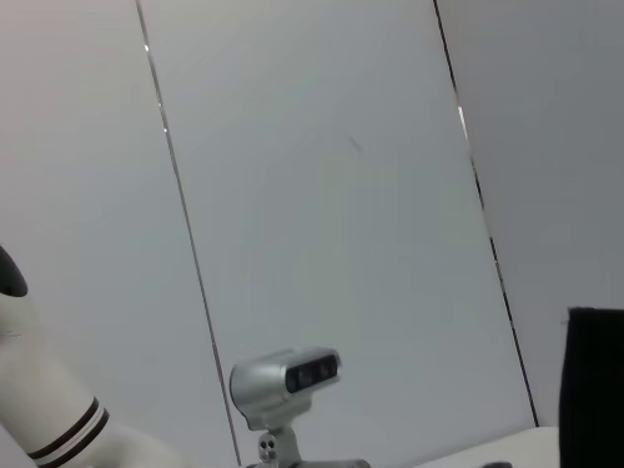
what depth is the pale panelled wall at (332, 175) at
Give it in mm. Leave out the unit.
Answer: 964
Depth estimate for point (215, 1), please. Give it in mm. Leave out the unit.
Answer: 933
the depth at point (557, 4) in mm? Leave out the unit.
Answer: 823
